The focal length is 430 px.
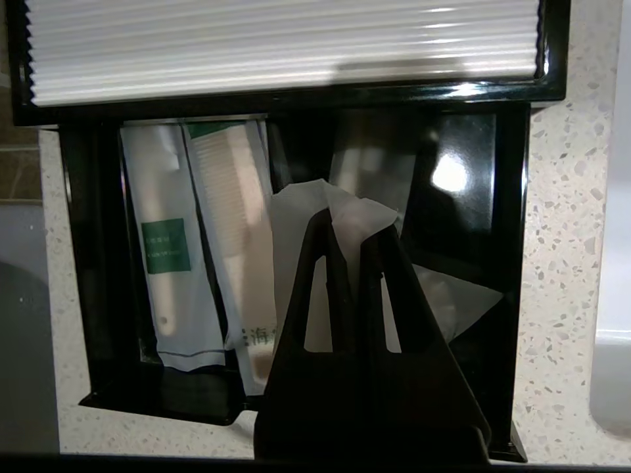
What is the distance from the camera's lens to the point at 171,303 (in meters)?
0.23

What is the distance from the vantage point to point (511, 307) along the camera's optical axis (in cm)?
17.1

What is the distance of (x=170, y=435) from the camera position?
0.867 ft

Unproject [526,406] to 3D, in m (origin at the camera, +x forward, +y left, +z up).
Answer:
(0.215, -0.108, -0.087)

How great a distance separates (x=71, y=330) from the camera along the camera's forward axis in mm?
273

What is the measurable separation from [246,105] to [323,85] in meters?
0.03

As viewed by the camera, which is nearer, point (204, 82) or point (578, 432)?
point (204, 82)

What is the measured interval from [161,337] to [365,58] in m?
0.18

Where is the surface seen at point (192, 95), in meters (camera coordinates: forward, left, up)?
(0.165, 0.048, 0.055)

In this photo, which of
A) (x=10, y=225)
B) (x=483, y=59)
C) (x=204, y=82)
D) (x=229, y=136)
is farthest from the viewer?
(x=10, y=225)

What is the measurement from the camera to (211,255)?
22.3 cm

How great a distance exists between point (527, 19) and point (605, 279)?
0.26 metres

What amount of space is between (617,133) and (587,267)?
17.0 centimetres

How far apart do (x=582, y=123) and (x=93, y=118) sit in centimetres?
21.9

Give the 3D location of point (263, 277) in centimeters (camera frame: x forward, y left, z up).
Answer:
(20.3, 2.5, -2.0)

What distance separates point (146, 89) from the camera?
0.17 meters

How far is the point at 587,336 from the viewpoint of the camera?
207 millimetres

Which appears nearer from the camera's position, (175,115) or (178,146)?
(175,115)

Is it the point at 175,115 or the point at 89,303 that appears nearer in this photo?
the point at 175,115

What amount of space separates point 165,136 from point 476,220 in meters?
0.16

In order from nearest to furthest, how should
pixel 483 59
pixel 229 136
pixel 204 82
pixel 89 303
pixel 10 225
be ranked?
pixel 483 59
pixel 204 82
pixel 229 136
pixel 89 303
pixel 10 225

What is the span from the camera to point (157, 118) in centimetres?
17.1

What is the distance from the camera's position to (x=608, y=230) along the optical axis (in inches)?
12.73
